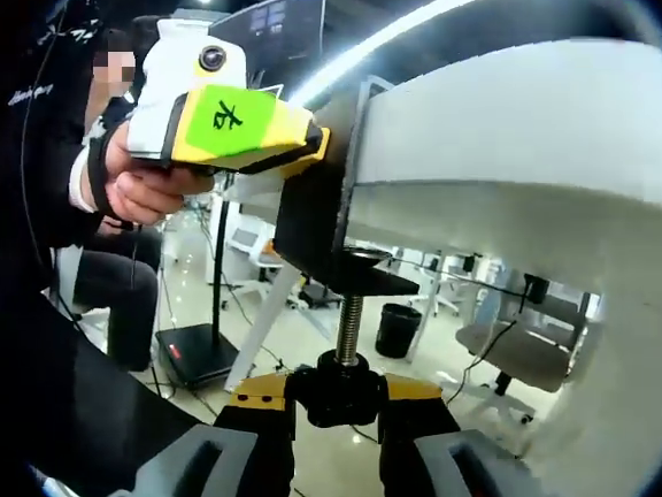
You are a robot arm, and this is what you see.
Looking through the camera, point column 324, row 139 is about 6.4 cm away.
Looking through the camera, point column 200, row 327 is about 108.2 cm away.
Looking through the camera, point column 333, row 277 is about 6.0 cm away.
